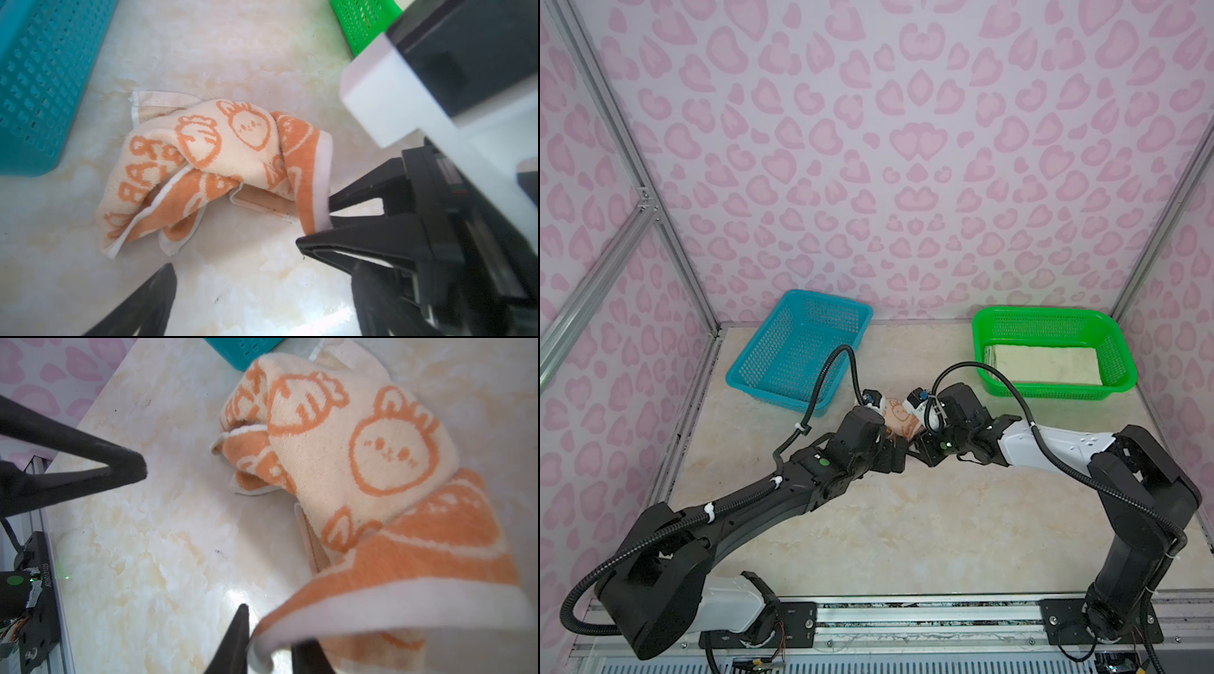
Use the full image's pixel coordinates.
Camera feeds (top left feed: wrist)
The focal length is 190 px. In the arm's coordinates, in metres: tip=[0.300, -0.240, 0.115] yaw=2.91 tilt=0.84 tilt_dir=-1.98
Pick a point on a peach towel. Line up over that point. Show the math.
Peach towel: at (232, 139)
Going straight down, the gripper lands at: (240, 259)
Gap right in the image ~ -0.015 m
Gap up in the image ~ 0.096 m
Image right, in the arm's axes = (cos(yaw), sin(yaw)) = (cos(2.91), sin(2.91)) = (-0.973, 0.230)
Image up, in the arm's axes = (-sin(yaw), cos(yaw)) = (-0.230, -0.973)
Move = gap right * image right + gap up * image up = -0.015 * (-0.973, 0.230) + 0.096 * (-0.230, -0.973) = (-0.007, -0.097) m
New position = tip + move = (0.300, -0.240) + (-0.007, -0.097) = (0.293, -0.337) m
Length of the move = sqrt((-0.007)**2 + (-0.097)**2) = 0.097 m
Lined up already (within 0.02 m)? 0.097 >= 0.02, so no
